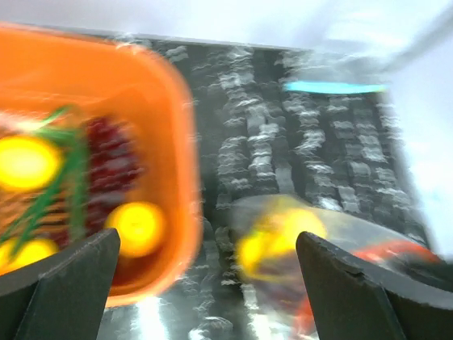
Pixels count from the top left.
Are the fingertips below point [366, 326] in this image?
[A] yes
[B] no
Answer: B
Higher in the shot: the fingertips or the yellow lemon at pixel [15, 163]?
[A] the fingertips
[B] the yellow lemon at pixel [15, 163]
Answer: B
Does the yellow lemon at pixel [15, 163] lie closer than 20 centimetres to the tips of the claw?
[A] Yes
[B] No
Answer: B
